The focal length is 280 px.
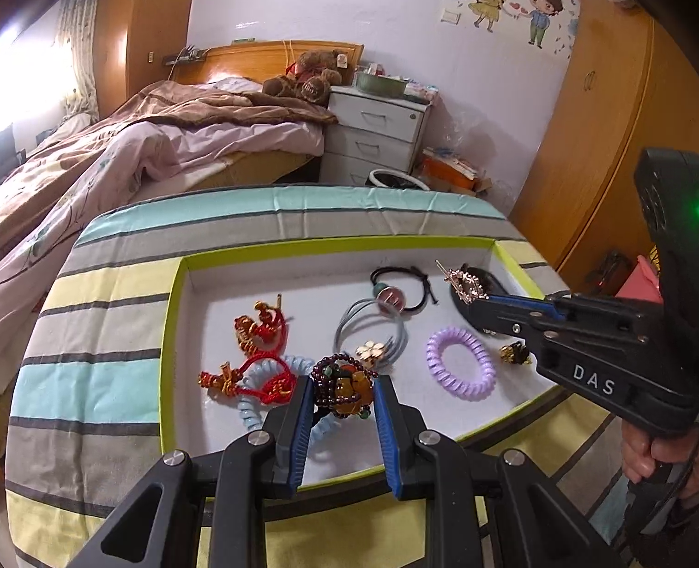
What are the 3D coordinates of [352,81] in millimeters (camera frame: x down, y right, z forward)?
(-986, 18, 1120)

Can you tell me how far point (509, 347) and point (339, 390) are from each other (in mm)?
147

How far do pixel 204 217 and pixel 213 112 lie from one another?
0.736 metres

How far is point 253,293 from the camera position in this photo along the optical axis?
197 mm

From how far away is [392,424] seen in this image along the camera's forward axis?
0.274ft

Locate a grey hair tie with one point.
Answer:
(372, 329)

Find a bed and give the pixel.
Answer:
(118, 140)

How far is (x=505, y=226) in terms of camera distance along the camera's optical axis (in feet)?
1.219

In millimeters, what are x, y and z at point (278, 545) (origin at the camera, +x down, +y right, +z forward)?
(121, -33, 87)

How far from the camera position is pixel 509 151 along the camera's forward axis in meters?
1.260

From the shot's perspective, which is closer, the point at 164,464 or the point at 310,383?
the point at 164,464

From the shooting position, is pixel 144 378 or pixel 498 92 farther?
pixel 498 92

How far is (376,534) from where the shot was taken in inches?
3.88

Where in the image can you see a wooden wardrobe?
(593, 126)

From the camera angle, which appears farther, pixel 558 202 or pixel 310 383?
pixel 558 202

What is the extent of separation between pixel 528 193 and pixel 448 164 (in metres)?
0.457

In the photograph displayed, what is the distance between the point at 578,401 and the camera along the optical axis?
0.564 ft

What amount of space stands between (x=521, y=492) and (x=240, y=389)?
13.3 centimetres

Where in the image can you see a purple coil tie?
[460,361]

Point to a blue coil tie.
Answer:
[261, 375]

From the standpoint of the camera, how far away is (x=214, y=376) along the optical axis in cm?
13.4

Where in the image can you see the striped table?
(95, 311)

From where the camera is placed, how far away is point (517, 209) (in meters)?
1.356
